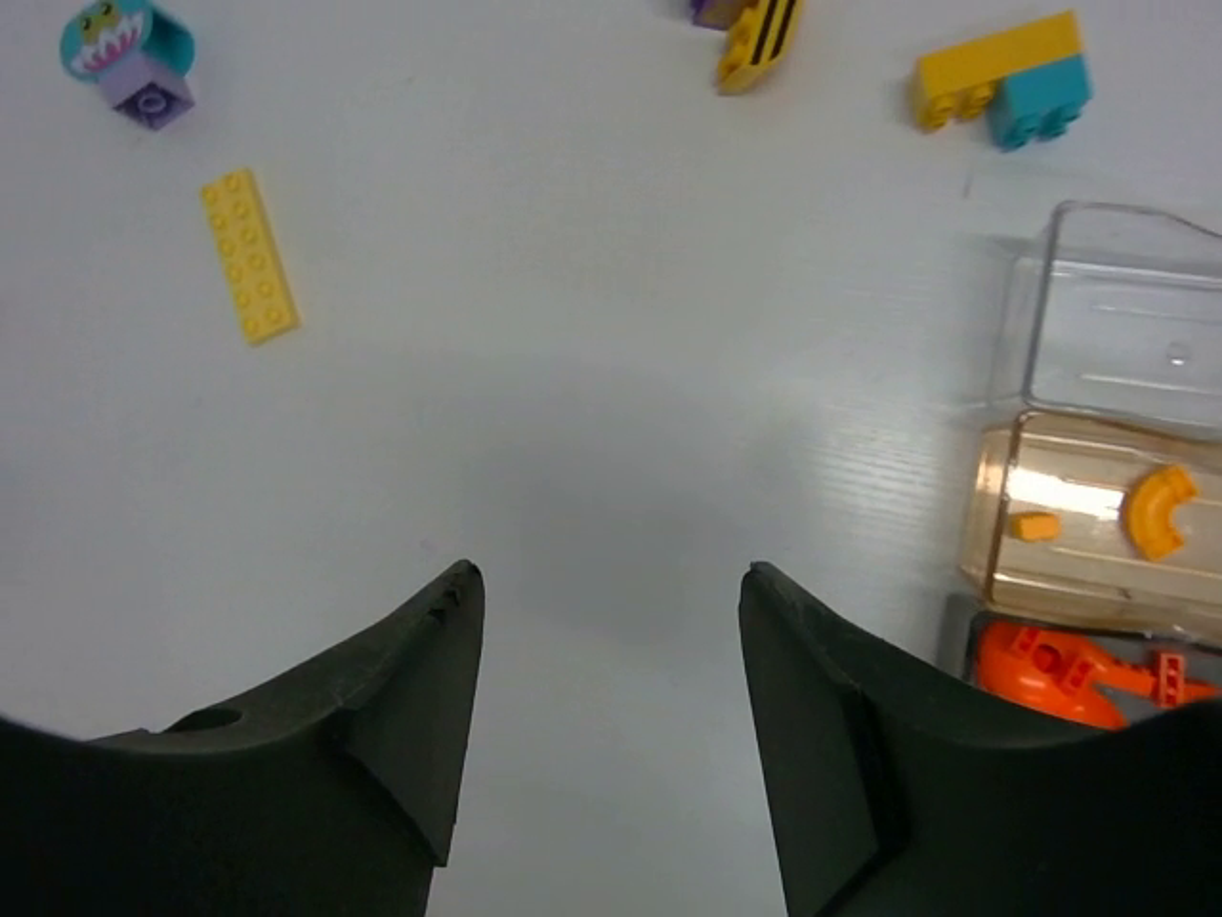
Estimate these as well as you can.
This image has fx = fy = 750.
- Report the longest visible dimension of the yellow lego near (235,211). [cm] Roughly is fine.
- Physically, the yellow lego near (235,211) is about 10 cm in length.
- I want to know how far the yellow lego near (235,211) is from the camera. [cm] Roughly is fine.
- The yellow lego near (235,211) appears at a camera distance of 42 cm.
